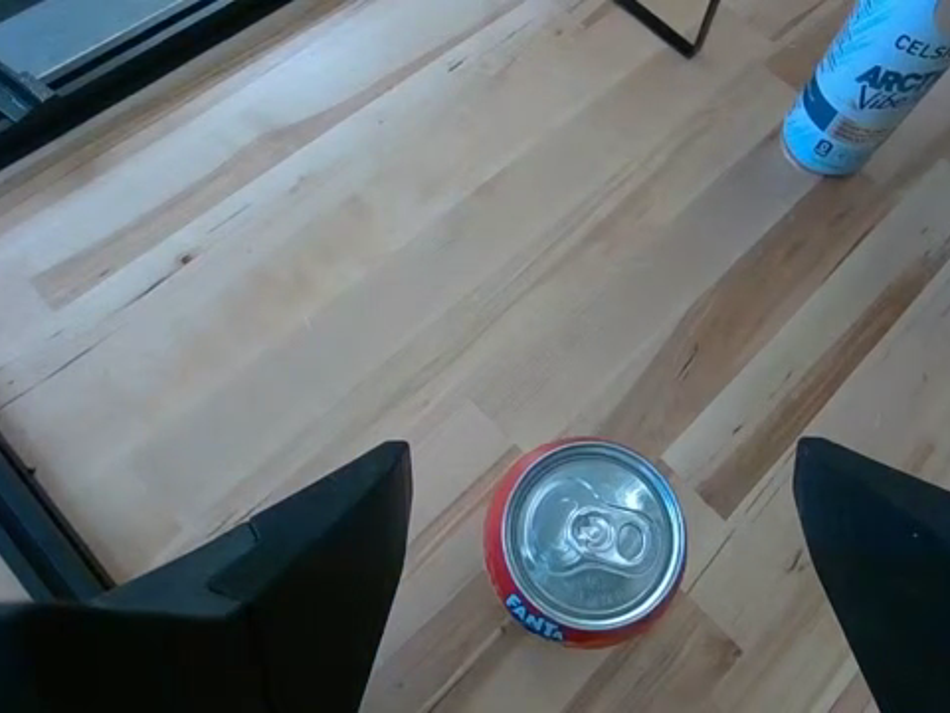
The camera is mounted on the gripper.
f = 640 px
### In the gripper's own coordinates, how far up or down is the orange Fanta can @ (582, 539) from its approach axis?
down by 5.7 centimetres

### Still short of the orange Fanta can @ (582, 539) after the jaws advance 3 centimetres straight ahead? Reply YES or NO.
YES

